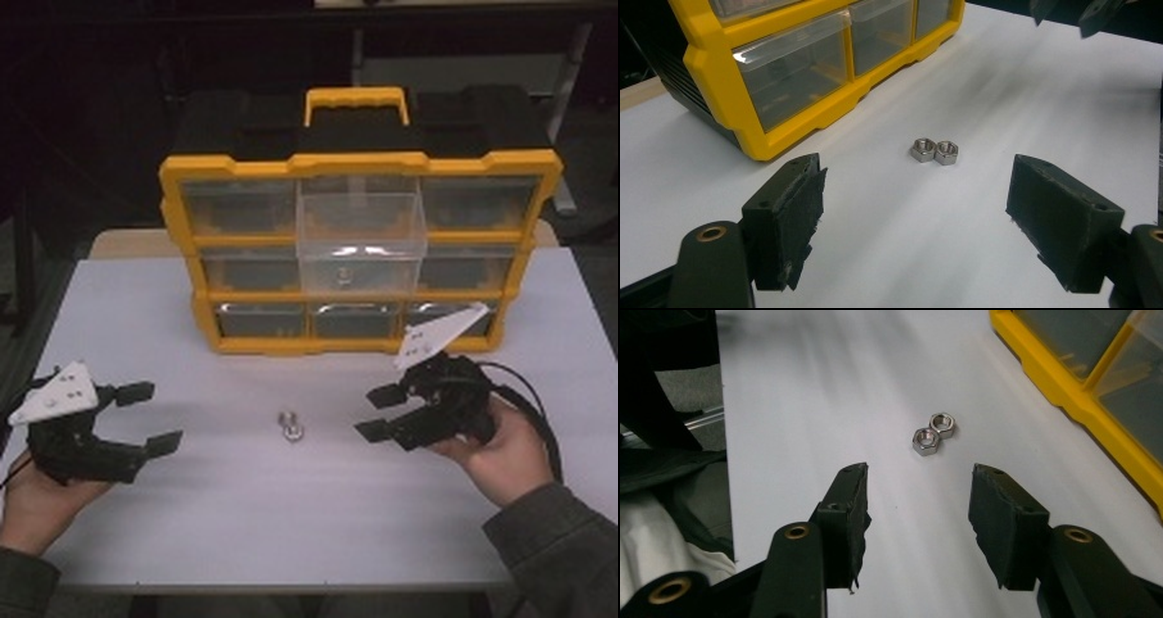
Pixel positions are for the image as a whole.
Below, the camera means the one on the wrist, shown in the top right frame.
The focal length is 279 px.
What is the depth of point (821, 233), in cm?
21.5
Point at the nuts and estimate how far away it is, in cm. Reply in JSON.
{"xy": [931, 150], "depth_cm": 26.2}
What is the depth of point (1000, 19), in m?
0.52
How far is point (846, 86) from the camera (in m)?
0.31
